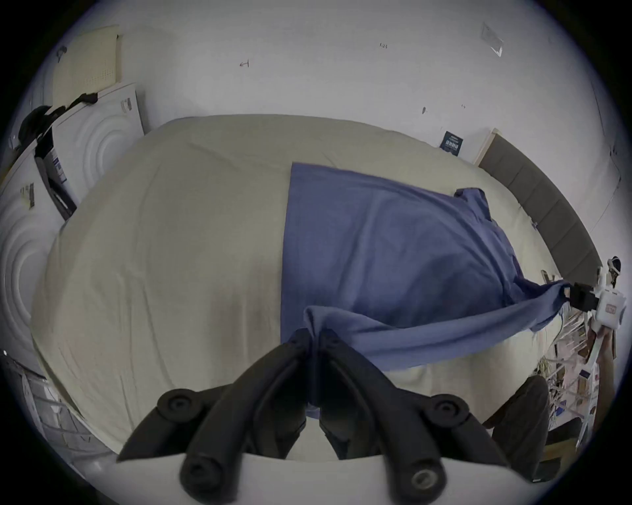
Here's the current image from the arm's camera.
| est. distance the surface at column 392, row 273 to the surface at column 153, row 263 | 352mm |
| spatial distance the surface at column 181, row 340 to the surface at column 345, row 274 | 221mm |
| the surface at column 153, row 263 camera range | 207mm |
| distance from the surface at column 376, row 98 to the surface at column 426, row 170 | 561mm |
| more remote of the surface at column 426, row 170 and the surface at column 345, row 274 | the surface at column 426, row 170 |
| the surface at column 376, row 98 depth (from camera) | 711mm |
